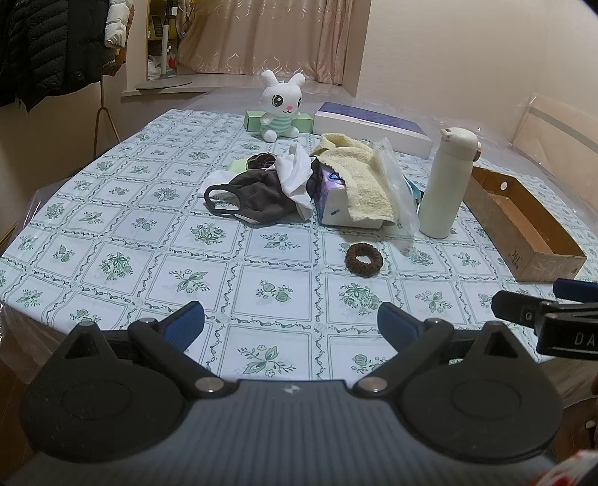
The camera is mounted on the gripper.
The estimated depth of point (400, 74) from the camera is 1.29m.
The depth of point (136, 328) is 0.08m.
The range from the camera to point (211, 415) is 0.05m.
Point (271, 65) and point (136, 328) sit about 2.31m from each other.
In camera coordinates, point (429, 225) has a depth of 0.42m.
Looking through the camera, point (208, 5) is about 1.28m away.
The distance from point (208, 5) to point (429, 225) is 1.87m.
